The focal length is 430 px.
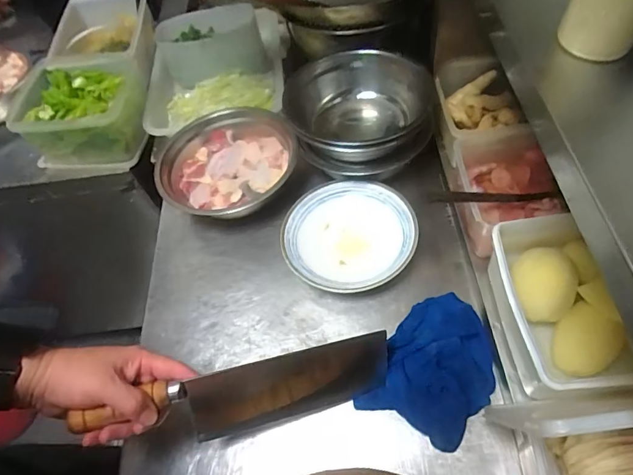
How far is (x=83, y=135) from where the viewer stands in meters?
0.769

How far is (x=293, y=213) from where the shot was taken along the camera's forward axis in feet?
2.199

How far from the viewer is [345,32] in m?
0.750

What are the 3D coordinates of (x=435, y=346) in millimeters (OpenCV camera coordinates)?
(147, 133, 521)

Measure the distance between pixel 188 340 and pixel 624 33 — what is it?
1.981 feet

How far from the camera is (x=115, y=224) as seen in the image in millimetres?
917

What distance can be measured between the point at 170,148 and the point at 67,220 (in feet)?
0.897

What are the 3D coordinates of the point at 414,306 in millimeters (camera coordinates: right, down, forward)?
(133, 94, 579)

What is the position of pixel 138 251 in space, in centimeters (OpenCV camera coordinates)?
(-37.2, 2.9, 95.5)

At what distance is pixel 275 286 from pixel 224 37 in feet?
1.800

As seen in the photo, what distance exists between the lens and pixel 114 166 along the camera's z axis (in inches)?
32.81

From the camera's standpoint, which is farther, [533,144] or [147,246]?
[147,246]

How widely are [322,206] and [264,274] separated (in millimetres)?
140

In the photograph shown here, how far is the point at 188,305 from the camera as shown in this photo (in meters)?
0.662

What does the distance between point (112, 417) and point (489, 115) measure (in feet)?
2.052

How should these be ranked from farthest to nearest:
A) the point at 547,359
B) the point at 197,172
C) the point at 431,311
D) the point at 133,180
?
the point at 133,180, the point at 197,172, the point at 431,311, the point at 547,359

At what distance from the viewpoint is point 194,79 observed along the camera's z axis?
36.14 inches

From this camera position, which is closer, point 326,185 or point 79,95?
point 326,185

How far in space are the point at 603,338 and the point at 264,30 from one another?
100.4 cm

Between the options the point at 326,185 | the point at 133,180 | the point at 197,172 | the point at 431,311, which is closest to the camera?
the point at 431,311

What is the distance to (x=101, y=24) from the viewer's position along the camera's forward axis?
3.306ft

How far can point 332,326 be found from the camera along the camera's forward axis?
610 mm

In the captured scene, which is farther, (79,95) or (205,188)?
(79,95)
